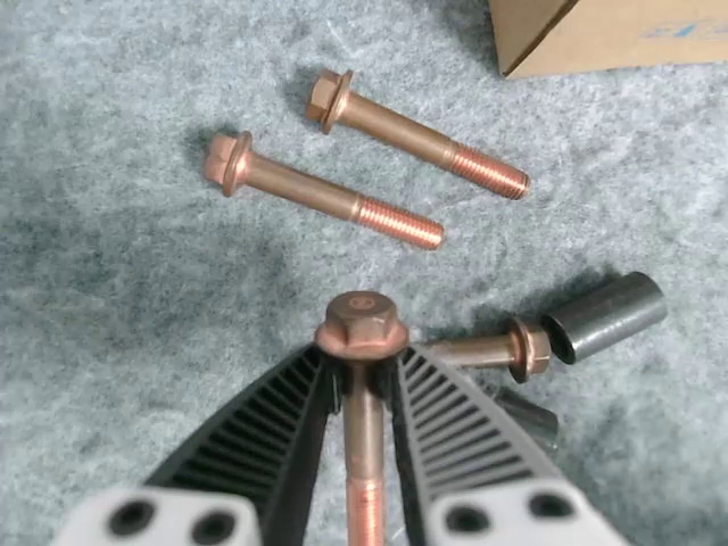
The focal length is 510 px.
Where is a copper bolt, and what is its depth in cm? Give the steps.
Pixel: (334, 102)
Opposite edges: (314, 87), (483, 187)
Size in pixels = √((483 − 314)² + (187 − 87)²) = 196 px
True size ≈ 6.3 cm
Distance = focal length × true size / size in pixels = 510 × 6.3 / 196 = 16.4 cm
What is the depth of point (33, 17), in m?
0.157
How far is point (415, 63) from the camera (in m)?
0.171
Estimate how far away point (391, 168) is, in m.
0.168
